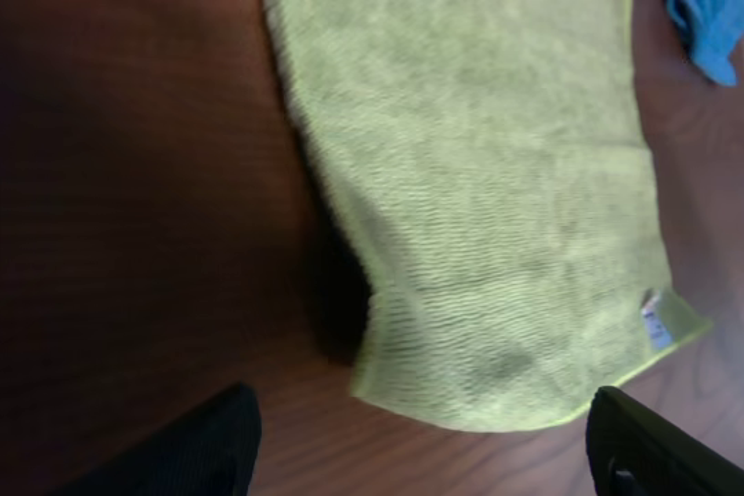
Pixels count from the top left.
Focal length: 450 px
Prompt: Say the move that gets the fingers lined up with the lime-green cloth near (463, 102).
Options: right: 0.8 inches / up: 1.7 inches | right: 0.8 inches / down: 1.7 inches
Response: right: 0.8 inches / up: 1.7 inches

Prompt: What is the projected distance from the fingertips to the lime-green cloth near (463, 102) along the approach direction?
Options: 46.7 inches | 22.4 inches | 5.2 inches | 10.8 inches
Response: 5.2 inches

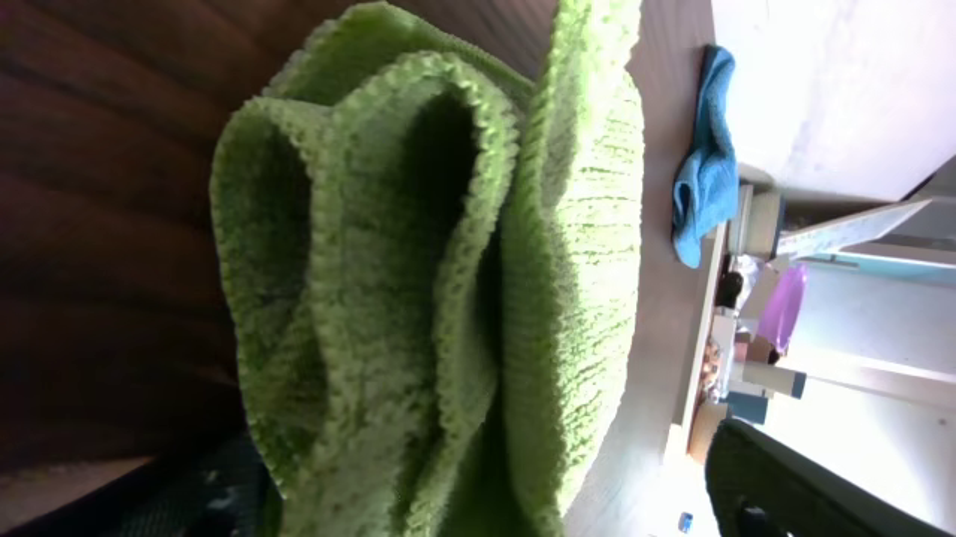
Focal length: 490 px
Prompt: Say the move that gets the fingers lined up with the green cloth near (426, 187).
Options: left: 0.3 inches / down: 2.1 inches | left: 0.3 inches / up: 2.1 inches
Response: left: 0.3 inches / up: 2.1 inches

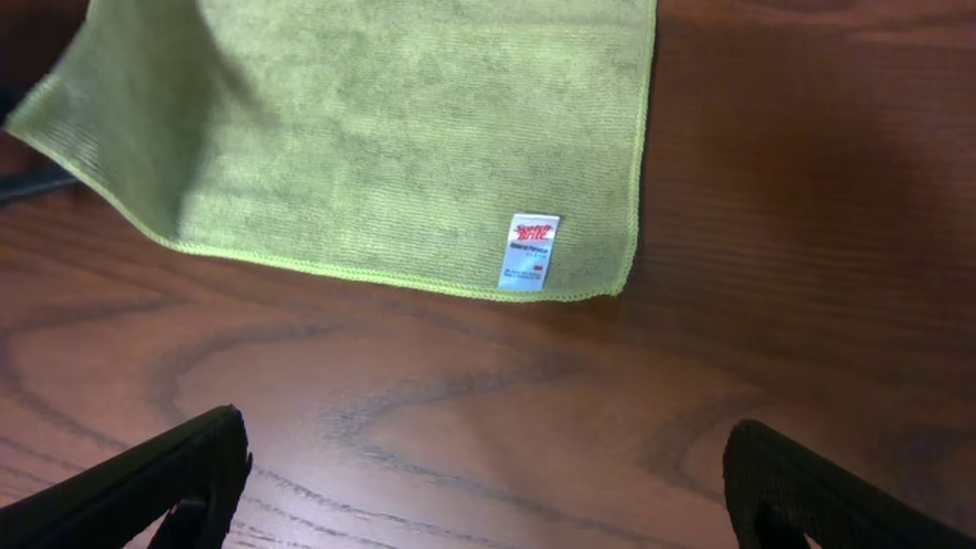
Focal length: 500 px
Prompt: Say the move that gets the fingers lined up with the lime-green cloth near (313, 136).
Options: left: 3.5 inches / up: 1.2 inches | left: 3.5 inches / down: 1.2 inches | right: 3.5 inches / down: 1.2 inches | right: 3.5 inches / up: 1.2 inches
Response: left: 3.5 inches / up: 1.2 inches

